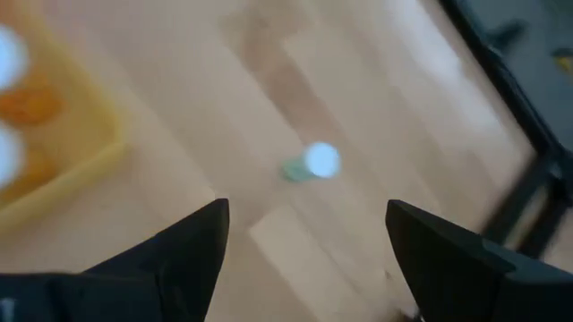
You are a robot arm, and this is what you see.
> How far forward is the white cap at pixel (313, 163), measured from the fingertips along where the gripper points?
107 millimeters
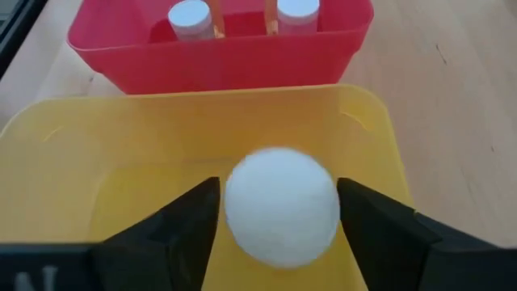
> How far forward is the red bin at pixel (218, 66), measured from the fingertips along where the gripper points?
76 millimeters
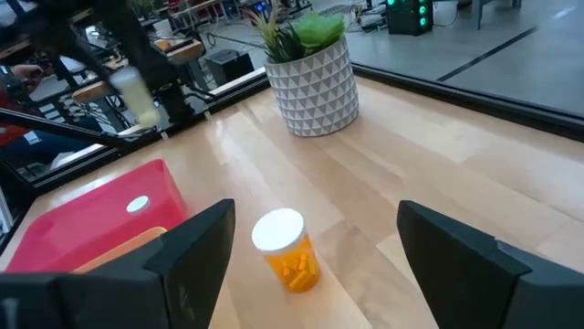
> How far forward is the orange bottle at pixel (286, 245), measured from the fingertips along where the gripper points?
95 millimeters
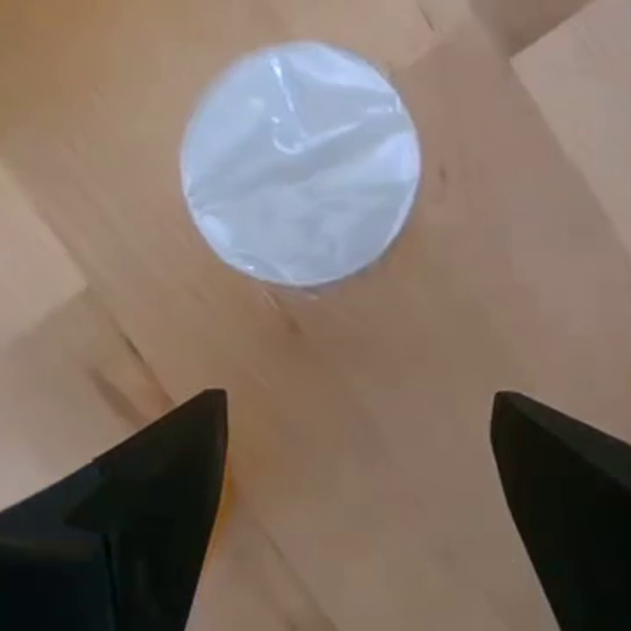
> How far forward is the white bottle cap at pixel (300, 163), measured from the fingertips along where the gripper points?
67 millimeters
